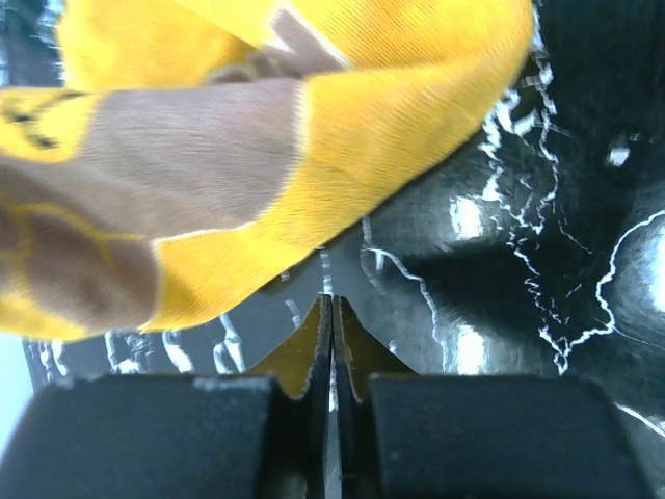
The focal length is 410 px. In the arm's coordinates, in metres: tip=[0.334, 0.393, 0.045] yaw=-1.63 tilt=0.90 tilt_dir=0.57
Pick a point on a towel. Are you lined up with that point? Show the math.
Towel: pixel (218, 135)
Where the gripper would land if lowered vertically: (376, 288)
Offset right in the picture ≈ -0.026 m
Offset up in the picture ≈ 0.061 m
Picture right, in the arm's axes = (cos(yaw), sin(yaw)) = (cos(-1.63), sin(-1.63)) = (-0.059, -0.998)
Picture up, in the arm's axes = (-sin(yaw), cos(yaw)) = (0.998, -0.059)
Move = offset right × picture right + offset up × picture up = -0.026 × (-0.059, -0.998) + 0.061 × (0.998, -0.059) = (0.062, 0.022) m
Target = tip + move = (0.334, 0.393) + (0.062, 0.022) = (0.396, 0.415) m
Distance to move = √(0.062² + 0.022²) = 0.066 m
Lined up (within 0.02 m)? 0.066 ≥ 0.02, so no
